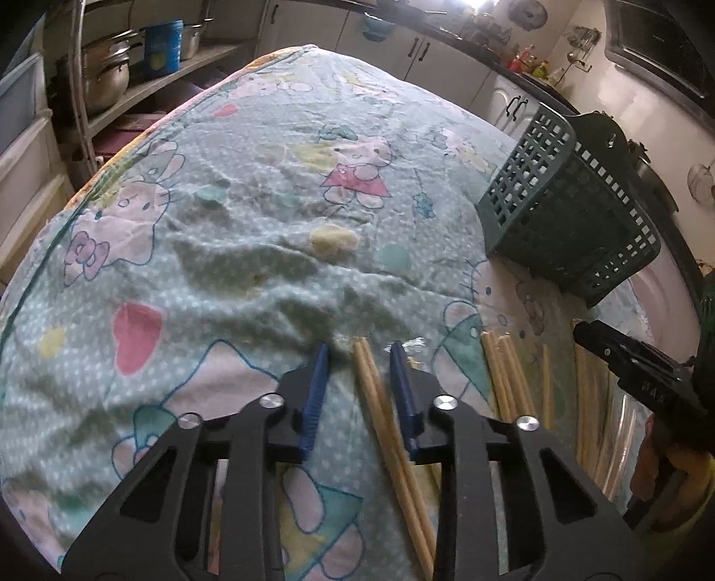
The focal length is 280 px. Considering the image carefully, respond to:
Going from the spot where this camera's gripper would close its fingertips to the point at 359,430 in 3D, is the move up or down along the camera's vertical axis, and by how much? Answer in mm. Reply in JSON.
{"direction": "down", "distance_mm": 26}

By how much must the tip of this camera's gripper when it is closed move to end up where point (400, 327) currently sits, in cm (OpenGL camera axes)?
(2.2, 1.3, -0.7)

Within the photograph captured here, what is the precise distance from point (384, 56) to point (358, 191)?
4.729 feet

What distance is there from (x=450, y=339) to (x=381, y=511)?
0.316 feet

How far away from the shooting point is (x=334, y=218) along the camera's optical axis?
0.539ft

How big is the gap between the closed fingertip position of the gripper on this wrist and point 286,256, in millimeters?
61

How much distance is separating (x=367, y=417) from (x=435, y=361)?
0.155ft

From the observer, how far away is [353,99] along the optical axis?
0.946ft

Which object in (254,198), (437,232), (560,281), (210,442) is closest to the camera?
(210,442)

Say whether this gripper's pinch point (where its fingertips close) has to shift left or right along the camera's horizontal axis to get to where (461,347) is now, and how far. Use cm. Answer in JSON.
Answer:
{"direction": "right", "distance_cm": 5.9}

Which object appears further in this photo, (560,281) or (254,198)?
(560,281)

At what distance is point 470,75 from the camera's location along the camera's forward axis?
1083 mm

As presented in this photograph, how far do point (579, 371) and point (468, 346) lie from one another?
13.3 cm

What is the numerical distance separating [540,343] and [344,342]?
149 mm

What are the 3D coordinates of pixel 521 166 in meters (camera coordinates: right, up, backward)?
(0.133, 0.096, -0.179)

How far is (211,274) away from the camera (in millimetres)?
120

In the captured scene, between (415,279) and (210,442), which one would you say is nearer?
(210,442)

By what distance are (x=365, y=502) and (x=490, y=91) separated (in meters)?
1.632

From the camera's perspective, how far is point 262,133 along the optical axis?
19.5 cm

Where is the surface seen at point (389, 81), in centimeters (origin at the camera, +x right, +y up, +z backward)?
(5.7, 35.5, -38.3)

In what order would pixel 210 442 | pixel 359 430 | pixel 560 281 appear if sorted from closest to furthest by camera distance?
pixel 210 442, pixel 359 430, pixel 560 281

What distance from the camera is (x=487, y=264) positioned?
19.0 cm

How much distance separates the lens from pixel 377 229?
170 millimetres

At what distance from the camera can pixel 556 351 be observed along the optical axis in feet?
0.558

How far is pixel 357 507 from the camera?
0.280ft

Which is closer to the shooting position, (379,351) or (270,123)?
(379,351)

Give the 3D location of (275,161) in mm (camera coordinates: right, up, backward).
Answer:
(-59, 89, -178)
